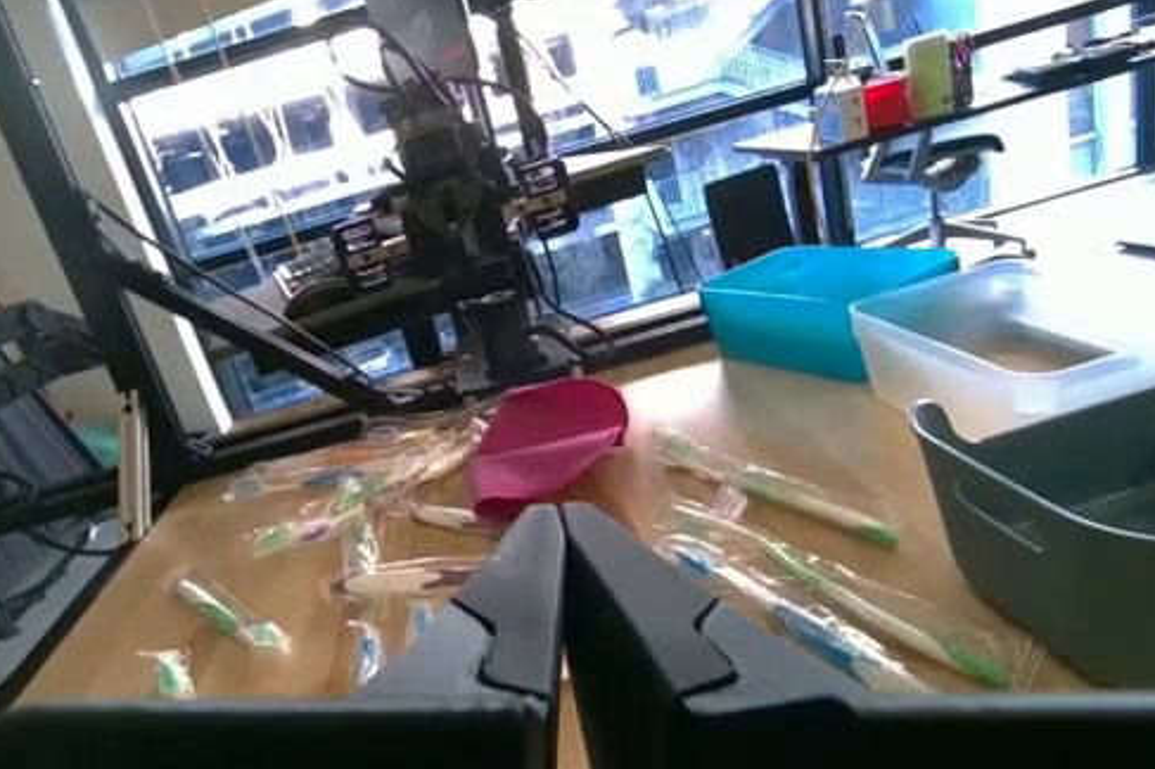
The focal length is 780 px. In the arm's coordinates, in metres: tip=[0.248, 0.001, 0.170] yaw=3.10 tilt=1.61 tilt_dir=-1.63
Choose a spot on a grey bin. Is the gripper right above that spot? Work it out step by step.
Grey bin: at (1068, 551)
Going straight down, the gripper lands: below the picture
Gap right in the picture ≈ 0.154 m
Gap up in the picture ≈ 0.133 m
Picture right, in the arm's axes = (cos(yaw), sin(yaw)) = (cos(3.10), sin(3.10)) = (-0.999, 0.042)
Picture up, in the arm's axes = (-sin(yaw), cos(yaw)) = (-0.042, -0.999)
Move = gap right × picture right + gap up × picture up = 0.154 × (-0.999, 0.042) + 0.133 × (-0.042, -0.999) = (-0.159, -0.126) m
New position = tip + move = (0.248, 0.001) + (-0.159, -0.126) = (0.089, -0.125) m
Distance to move = √((-0.159)² + (-0.126)²) = 0.203 m
Lined up (within 0.02 m)? 0.203 ≥ 0.02, so no
